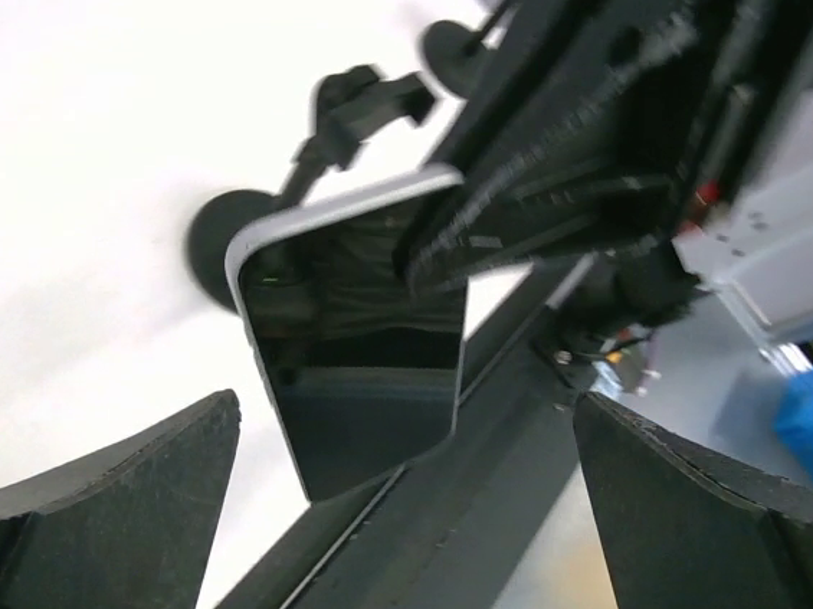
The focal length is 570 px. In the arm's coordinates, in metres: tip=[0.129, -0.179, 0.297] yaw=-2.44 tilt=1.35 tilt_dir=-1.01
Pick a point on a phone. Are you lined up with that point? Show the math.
Phone: at (360, 343)
Where the gripper would land, going straight down: (299, 458)
Offset right in the picture ≈ 0.000 m
Offset up in the picture ≈ 0.029 m
Picture right, in the arm's axes = (cos(yaw), sin(yaw)) = (cos(-2.44), sin(-2.44)) = (-0.764, -0.645)
Picture up, in the arm's axes = (-sin(yaw), cos(yaw)) = (0.645, -0.764)
Move = offset right × picture right + offset up × picture up = 0.000 × (-0.764, -0.645) + 0.029 × (0.645, -0.764) = (0.019, -0.022) m
Goal = tip + move = (0.129, -0.179) + (0.019, -0.022) = (0.148, -0.201) m
Distance to move = √(0.019² + (-0.022)²) = 0.029 m
Lined up (within 0.02 m)? 0.029 ≥ 0.02, so no
